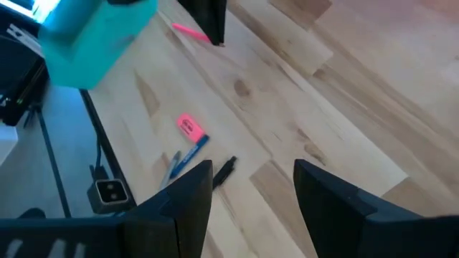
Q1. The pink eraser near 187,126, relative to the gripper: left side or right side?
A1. left

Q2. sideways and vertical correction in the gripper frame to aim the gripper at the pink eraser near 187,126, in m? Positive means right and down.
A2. [-0.080, 0.063]

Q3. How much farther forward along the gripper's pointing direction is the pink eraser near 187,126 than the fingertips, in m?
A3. 0.233

